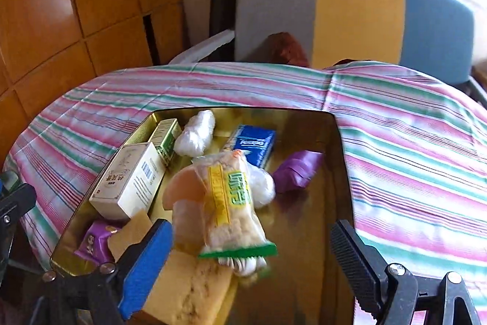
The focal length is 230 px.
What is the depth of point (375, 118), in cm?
36.4
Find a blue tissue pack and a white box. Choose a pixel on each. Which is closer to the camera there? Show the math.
Blue tissue pack: pixel (255, 142), depth: about 27.8 cm
White box: pixel (130, 181), depth: about 21.8 cm
Depths: 21.8 < 27.8
Answer: white box
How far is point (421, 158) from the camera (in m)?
0.29
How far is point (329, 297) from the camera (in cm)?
16.8
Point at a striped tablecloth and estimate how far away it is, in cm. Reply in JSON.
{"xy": [437, 166], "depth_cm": 27.5}
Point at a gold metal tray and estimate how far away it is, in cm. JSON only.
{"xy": [342, 196], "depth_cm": 21.0}
